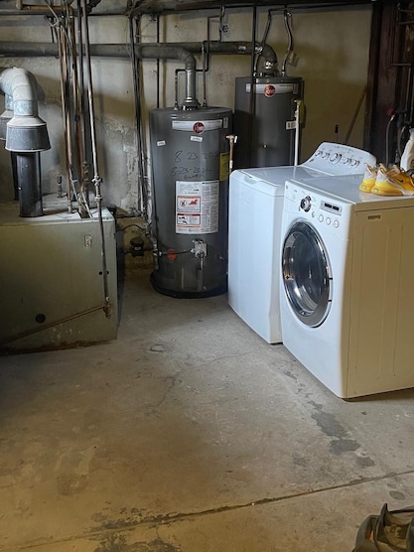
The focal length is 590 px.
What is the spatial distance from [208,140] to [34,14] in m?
1.46

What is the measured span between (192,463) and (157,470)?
0.15 meters

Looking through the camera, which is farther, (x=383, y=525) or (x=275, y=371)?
(x=275, y=371)

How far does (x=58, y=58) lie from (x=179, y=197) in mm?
1301

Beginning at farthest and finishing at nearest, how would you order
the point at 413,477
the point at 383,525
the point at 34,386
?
the point at 34,386 → the point at 413,477 → the point at 383,525

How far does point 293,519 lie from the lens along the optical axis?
224 cm

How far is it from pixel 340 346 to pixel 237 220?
3.80ft

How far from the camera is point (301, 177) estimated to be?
11.4 feet

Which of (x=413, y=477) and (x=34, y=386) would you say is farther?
(x=34, y=386)

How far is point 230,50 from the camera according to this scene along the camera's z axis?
4.27 metres

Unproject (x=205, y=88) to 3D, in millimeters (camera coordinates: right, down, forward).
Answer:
(-14, -1395, 4351)

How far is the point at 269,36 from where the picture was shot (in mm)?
4410

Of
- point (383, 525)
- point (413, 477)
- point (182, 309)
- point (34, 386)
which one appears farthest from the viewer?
point (182, 309)

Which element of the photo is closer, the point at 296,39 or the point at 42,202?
the point at 42,202

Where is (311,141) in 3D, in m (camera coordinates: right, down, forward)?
(0.83, -1.08, 4.75)

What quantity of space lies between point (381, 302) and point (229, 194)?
135 centimetres

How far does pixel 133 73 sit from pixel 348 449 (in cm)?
295

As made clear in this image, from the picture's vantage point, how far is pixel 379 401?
3.01 metres

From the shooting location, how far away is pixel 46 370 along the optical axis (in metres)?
3.26

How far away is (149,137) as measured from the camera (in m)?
4.23

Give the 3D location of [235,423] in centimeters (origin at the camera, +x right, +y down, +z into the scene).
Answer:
(13, 68, 281)

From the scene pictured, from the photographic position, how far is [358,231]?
2.73 m

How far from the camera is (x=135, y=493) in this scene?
2338mm
